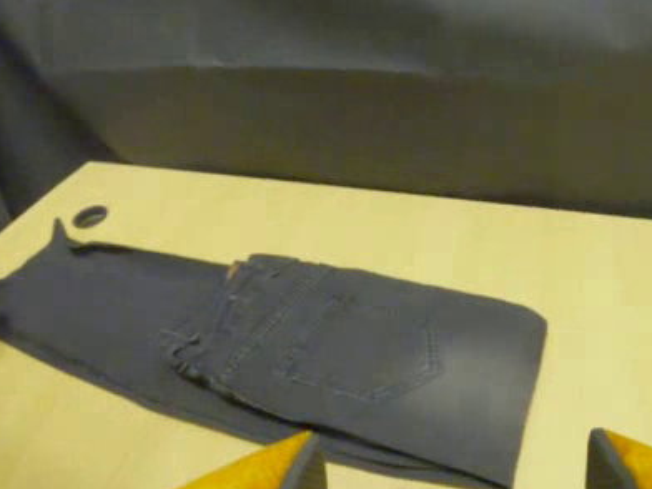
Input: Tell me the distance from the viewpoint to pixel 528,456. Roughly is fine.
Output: About 14 in.
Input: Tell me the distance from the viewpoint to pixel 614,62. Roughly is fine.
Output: About 18 in.
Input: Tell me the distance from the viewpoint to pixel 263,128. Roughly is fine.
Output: About 26 in.
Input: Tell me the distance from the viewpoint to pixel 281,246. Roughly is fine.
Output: About 24 in.
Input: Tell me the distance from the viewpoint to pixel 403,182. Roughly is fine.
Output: About 26 in.
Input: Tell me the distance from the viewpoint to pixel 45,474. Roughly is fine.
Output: About 15 in.
